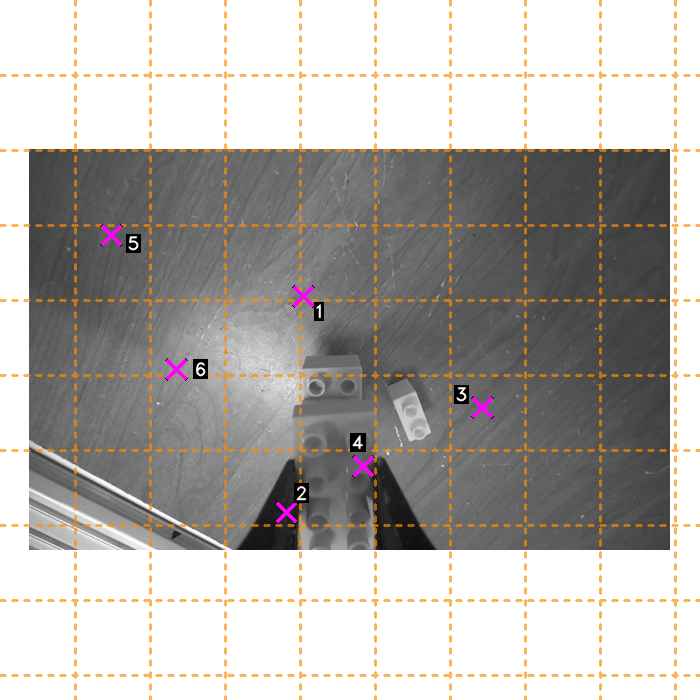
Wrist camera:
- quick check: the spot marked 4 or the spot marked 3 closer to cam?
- The spot marked 4, by the look of it.
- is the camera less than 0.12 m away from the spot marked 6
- no
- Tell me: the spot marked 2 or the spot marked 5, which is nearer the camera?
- The spot marked 2 sits closer.
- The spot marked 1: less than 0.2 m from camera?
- yes
